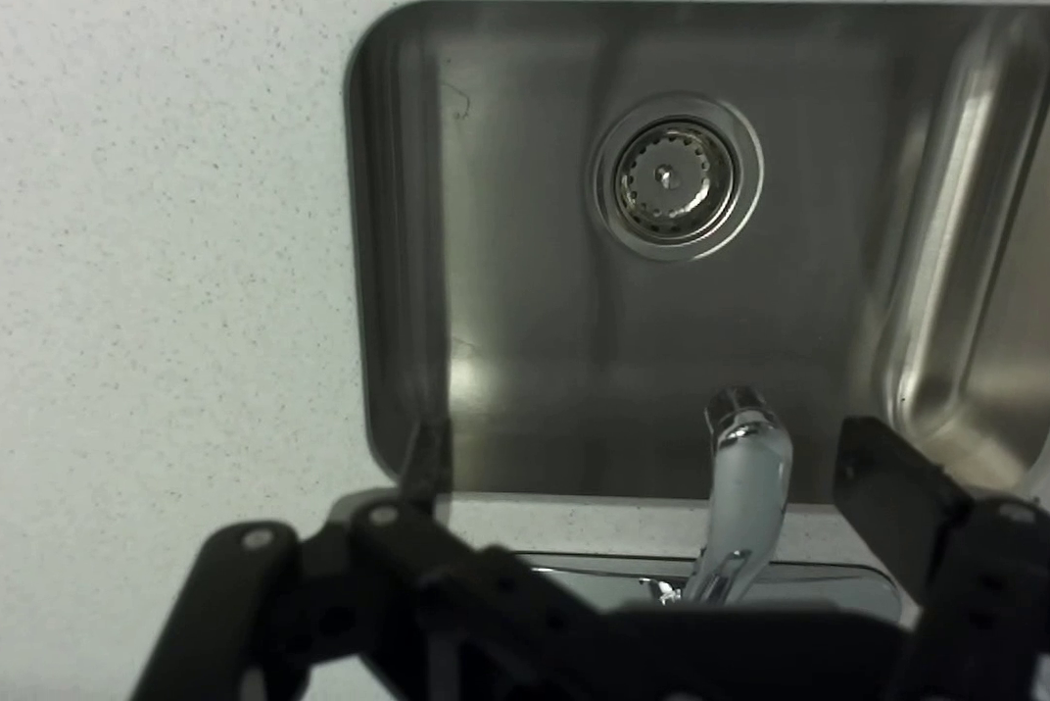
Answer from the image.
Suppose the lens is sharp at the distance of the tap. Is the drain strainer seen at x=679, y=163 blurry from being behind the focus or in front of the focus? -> behind the focus
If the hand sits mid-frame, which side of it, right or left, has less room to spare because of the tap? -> right
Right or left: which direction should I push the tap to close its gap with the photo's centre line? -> left
